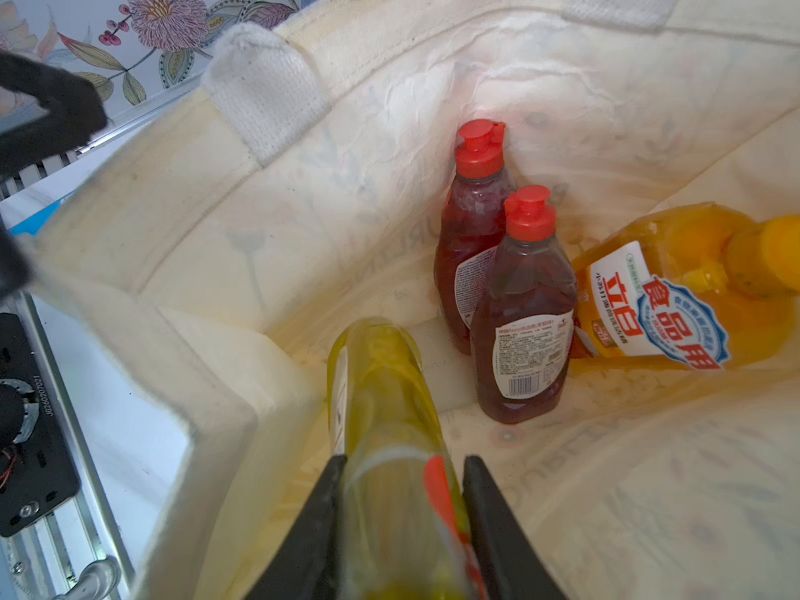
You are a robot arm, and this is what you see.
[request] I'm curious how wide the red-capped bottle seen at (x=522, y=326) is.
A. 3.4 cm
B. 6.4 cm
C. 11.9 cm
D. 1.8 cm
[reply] B. 6.4 cm
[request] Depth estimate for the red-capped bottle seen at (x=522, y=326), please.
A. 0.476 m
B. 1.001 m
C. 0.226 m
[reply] C. 0.226 m
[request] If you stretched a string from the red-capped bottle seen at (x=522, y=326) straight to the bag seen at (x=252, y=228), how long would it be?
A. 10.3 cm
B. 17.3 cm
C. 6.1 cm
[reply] B. 17.3 cm
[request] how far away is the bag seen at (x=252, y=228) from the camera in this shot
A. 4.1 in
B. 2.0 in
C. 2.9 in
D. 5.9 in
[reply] D. 5.9 in
